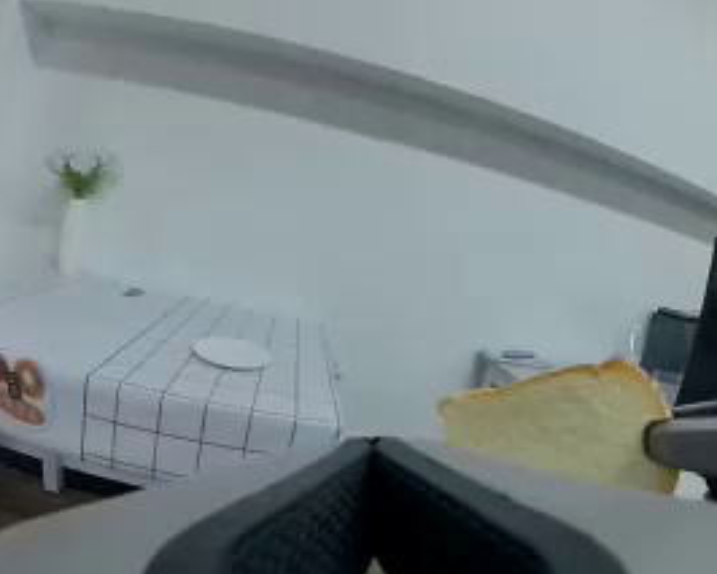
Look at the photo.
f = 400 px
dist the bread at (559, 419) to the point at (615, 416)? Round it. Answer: 0.03 meters
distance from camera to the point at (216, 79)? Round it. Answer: 1.05 meters
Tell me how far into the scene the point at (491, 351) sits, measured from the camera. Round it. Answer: 1.33 meters
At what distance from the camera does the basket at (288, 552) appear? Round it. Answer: basket not visible
